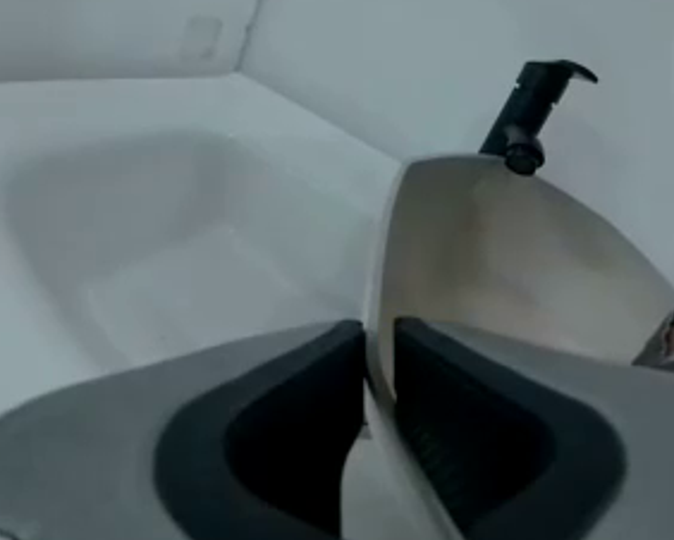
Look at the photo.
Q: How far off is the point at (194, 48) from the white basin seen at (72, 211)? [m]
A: Close to 0.268 meters.
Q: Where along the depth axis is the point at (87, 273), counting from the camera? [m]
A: I'd say 0.269 meters.
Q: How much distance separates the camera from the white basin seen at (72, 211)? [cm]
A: It's roughly 23.4 centimeters from the lens.
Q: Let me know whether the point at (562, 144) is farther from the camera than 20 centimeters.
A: yep
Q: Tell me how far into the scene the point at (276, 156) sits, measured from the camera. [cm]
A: The camera is 32.6 centimeters from the point at (276, 156).
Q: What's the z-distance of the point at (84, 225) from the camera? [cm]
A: 25.1 centimeters, roughly.
